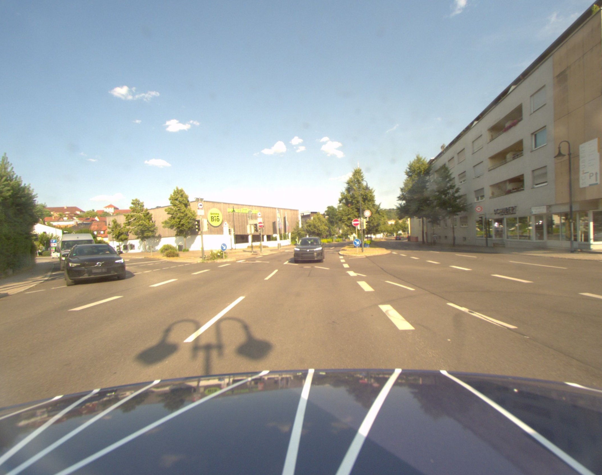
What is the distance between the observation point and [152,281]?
11.3m

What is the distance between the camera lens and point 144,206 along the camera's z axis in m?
46.4

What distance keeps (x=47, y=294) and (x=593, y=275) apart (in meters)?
19.3

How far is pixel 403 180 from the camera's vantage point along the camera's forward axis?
42275 mm

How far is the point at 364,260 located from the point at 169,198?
109 feet

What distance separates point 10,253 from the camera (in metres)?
16.1

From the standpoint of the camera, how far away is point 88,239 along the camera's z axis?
1961 cm

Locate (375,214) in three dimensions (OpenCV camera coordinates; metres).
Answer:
(11.17, -3.42, 37.84)

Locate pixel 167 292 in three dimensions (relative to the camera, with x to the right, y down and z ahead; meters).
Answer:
(-4.48, 1.85, 8.82)

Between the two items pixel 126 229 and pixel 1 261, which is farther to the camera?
pixel 126 229

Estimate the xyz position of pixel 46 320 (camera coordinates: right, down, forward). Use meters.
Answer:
(-5.82, 1.91, 6.11)

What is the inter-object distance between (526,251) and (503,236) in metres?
6.84

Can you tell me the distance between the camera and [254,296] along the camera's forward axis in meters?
7.70

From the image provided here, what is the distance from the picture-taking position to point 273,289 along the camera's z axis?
862 centimetres

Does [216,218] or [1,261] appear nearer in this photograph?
[1,261]

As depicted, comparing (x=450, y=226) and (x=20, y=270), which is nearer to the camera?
(x=20, y=270)

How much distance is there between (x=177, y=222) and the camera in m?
38.2

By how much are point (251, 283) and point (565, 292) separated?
31.8 ft

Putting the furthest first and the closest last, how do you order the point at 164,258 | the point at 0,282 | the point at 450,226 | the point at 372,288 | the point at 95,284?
the point at 450,226, the point at 164,258, the point at 0,282, the point at 95,284, the point at 372,288

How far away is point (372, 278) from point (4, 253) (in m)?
19.7

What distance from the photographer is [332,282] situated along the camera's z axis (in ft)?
31.0

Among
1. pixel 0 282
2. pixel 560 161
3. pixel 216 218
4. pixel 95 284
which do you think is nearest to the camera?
pixel 95 284

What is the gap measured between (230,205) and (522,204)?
1611 inches
